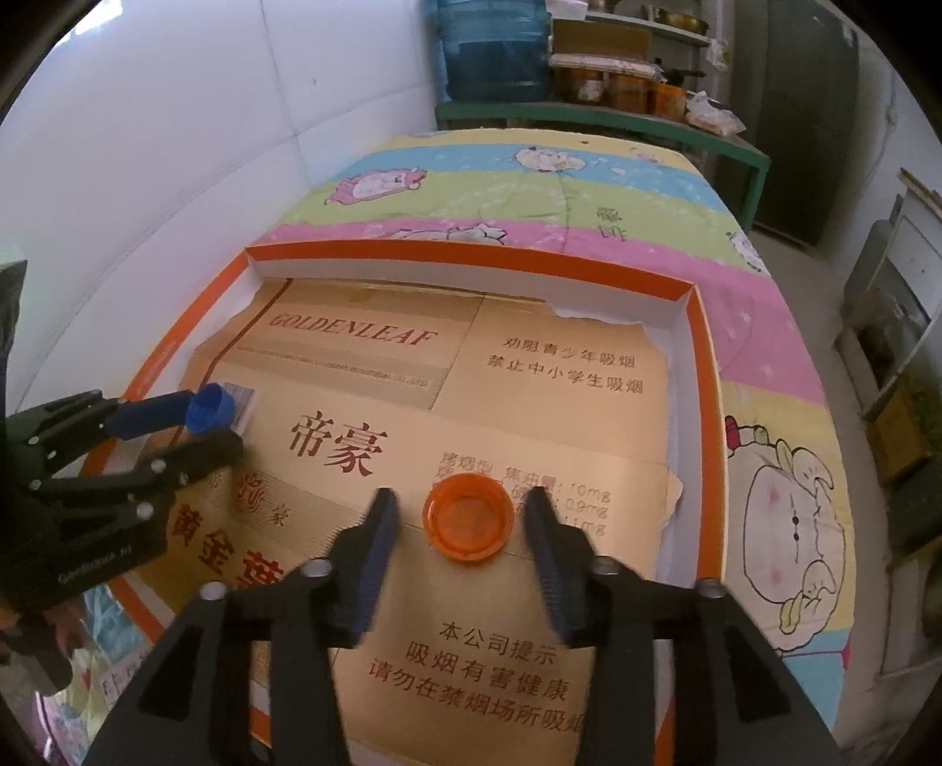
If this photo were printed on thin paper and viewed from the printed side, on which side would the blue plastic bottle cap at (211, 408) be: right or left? left
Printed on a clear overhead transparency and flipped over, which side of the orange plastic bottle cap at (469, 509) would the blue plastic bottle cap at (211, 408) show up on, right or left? right
